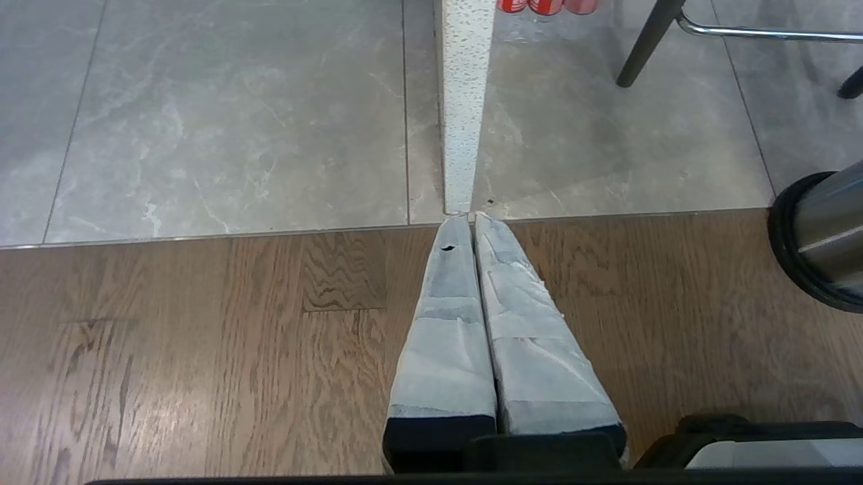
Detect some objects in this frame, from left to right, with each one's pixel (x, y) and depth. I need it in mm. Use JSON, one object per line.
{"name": "white speckled panel", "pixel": [466, 27], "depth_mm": 352}
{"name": "metal trash can", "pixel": [815, 225], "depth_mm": 644}

